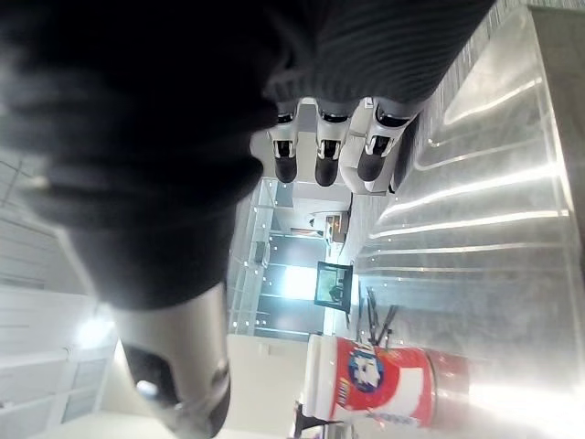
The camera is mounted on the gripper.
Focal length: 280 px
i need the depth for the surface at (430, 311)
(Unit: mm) Roughly 253mm.
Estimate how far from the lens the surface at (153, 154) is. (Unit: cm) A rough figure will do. Approximately 5cm.
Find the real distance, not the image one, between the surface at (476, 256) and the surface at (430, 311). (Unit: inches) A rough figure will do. approx 3in
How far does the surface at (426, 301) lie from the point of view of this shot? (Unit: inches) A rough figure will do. The depth is 10in.
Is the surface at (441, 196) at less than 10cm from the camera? No.
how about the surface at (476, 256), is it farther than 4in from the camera Yes.
